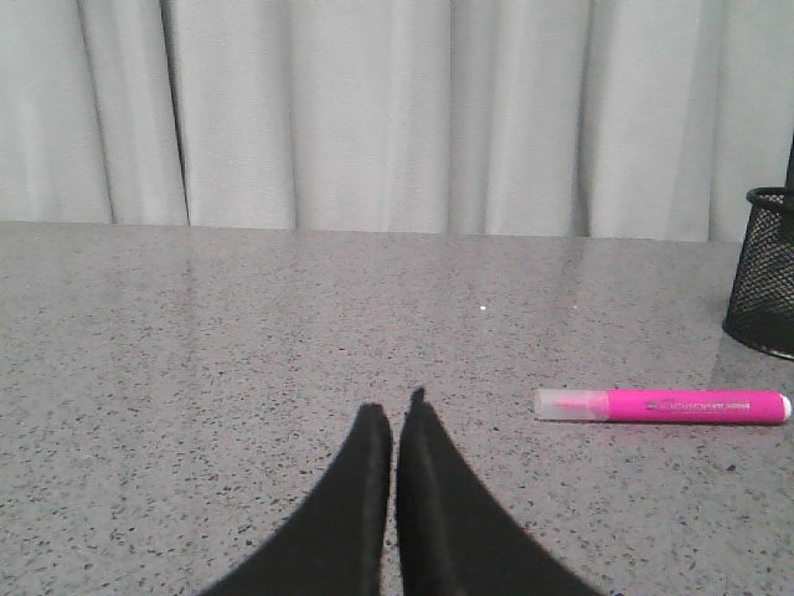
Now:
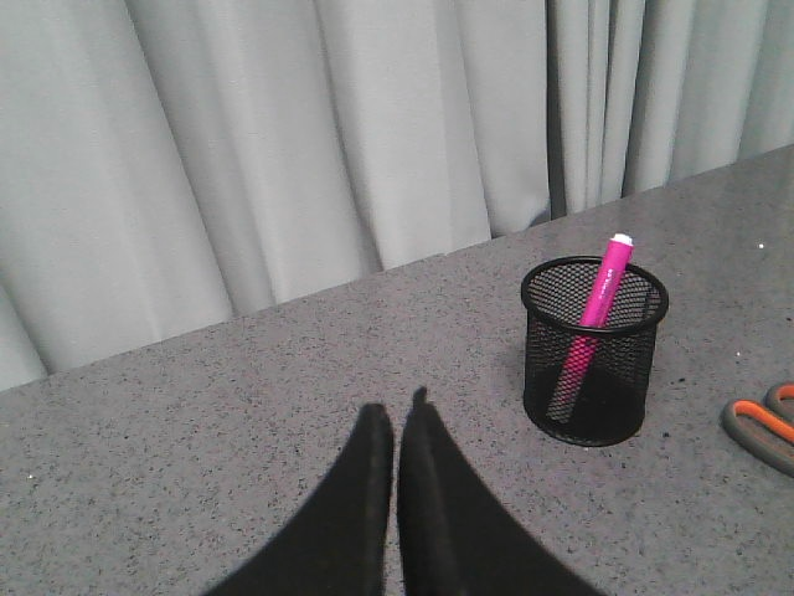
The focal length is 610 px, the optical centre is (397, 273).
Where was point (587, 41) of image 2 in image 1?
out of view
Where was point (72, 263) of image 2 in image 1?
[344, 147]
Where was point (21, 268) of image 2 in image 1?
[309, 141]
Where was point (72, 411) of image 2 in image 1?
[312, 248]
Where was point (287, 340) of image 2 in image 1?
[492, 253]
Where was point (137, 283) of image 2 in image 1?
[386, 173]
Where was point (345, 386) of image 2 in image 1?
[540, 284]
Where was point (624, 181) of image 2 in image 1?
out of view
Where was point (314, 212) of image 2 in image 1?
[544, 160]
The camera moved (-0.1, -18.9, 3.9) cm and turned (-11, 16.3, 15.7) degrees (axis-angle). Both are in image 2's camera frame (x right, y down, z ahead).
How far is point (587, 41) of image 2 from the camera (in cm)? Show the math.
Match in image 1: out of view, so can't triangulate
Estimated depth: about 62.3 cm
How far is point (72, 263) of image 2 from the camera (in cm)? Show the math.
Match in image 1: (344, 147)
Lens distortion: small
Without the rotation = (344, 147) rotated by (11, -16.3, -15.7) degrees = (96, 52)
Shift in y = 52 - 263 = -211 px
Pixels from centre = 52 - 273 = -221 px
Depth = (focal length * move down - pixels from centre * move ahead) / shift = (610 * (-18.9) - (-221) * 3.9) / (-211) = (-11529 - (-861.9)) / (-211) = -10667.1 / (-211) = 50.6 cm
